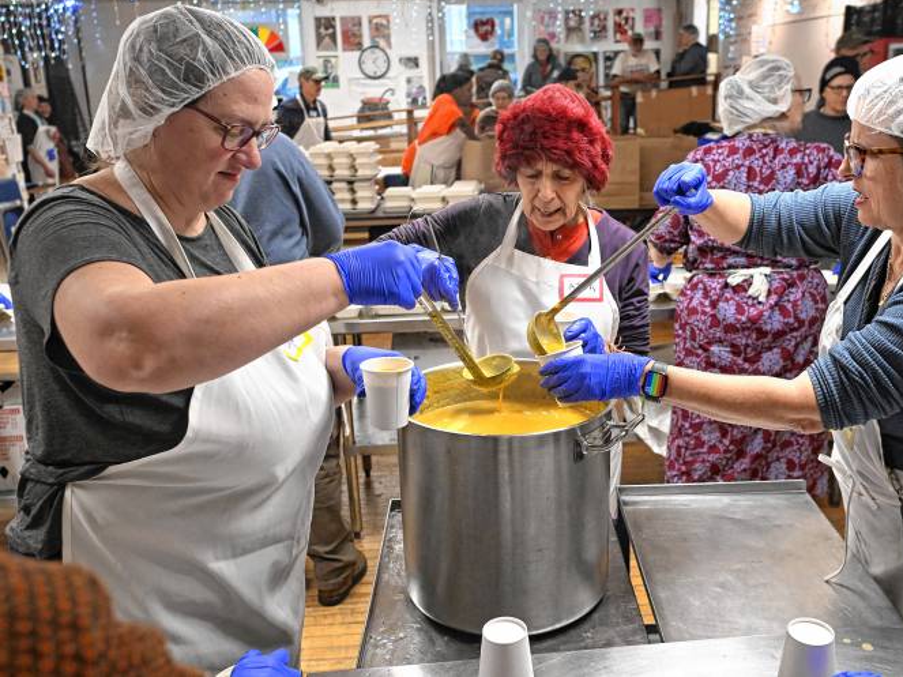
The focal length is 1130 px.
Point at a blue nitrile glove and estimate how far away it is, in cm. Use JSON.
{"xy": [594, 376], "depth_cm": 177.5}
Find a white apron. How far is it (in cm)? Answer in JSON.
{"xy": [214, 499], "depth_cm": 158.4}
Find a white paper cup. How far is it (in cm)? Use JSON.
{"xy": [387, 391], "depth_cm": 158.6}
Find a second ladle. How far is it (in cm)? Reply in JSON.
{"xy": [546, 320], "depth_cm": 210.7}
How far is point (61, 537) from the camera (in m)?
1.564
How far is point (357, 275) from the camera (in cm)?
154.3
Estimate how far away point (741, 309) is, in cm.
304.4
